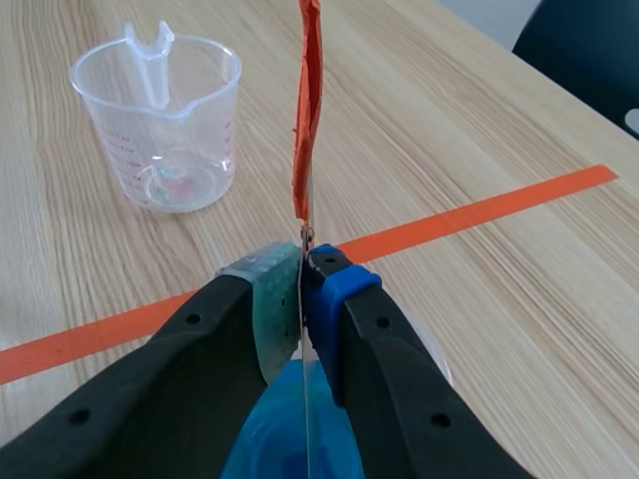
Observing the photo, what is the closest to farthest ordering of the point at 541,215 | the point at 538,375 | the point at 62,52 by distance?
the point at 538,375 < the point at 541,215 < the point at 62,52

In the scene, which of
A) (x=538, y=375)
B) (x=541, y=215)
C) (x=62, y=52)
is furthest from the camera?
(x=62, y=52)

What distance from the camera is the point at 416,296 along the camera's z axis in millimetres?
300

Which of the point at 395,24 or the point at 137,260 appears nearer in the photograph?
the point at 137,260

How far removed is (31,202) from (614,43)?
1.991ft

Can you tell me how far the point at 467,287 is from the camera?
0.307m

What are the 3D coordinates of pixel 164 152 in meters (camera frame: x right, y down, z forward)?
(-0.091, -0.051, 0.295)

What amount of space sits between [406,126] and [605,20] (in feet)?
1.085

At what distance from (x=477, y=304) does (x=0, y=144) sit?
0.365m

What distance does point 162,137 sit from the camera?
286 mm

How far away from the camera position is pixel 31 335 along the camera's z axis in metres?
0.271

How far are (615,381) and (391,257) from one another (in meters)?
0.150

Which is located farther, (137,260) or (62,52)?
(62,52)

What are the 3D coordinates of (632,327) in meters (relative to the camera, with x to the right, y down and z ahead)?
(0.195, 0.055, 0.291)

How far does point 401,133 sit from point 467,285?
6.48 inches

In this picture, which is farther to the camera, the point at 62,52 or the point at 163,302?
the point at 62,52

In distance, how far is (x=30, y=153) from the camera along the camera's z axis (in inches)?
14.81

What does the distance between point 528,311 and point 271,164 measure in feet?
0.697

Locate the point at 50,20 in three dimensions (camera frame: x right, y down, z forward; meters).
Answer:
(-0.276, -0.225, 0.523)

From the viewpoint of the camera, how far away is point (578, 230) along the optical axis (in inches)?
13.70

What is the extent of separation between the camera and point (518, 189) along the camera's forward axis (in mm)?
374

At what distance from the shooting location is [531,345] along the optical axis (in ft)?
0.915

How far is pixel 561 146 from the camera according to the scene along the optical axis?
419 millimetres
